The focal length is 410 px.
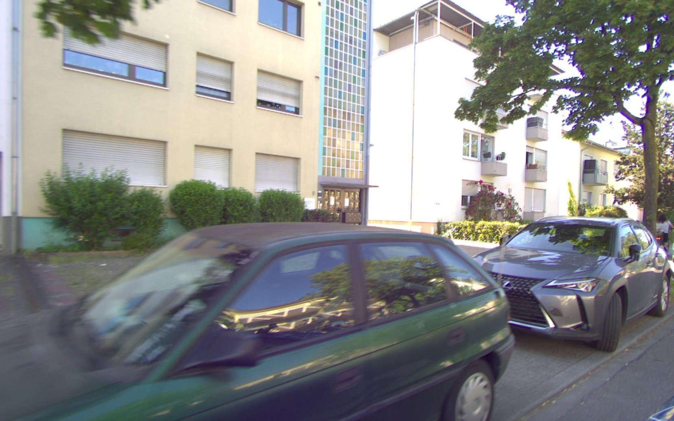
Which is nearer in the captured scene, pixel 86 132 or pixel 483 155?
pixel 86 132

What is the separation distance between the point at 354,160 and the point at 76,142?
975 centimetres

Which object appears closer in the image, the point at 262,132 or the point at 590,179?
the point at 262,132

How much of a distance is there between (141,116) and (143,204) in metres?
2.52

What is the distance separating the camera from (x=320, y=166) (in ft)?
51.2

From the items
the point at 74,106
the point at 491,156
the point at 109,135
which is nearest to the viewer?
the point at 74,106

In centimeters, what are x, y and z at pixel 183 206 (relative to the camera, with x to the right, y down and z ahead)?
(-429, -12, 1133)

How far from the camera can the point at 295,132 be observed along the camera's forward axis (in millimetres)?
14833

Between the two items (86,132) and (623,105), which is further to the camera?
(86,132)

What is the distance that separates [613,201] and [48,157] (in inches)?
1804

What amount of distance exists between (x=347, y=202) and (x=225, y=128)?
229 inches

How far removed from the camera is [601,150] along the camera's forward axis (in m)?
37.8

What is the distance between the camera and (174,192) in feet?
37.6

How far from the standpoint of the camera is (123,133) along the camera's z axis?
438 inches

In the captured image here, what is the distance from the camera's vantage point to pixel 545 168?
28040mm

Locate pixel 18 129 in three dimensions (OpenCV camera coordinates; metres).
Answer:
(-7.59, -1.85, 9.68)

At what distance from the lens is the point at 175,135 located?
12.1 metres

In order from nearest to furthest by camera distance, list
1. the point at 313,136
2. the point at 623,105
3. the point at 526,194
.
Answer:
the point at 623,105, the point at 313,136, the point at 526,194

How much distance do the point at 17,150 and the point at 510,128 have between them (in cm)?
2452

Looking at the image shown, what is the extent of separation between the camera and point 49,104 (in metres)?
10.1

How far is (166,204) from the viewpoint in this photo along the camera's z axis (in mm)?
11925

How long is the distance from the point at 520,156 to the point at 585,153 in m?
11.9

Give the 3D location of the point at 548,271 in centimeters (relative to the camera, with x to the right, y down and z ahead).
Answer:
(239, 66, 456)
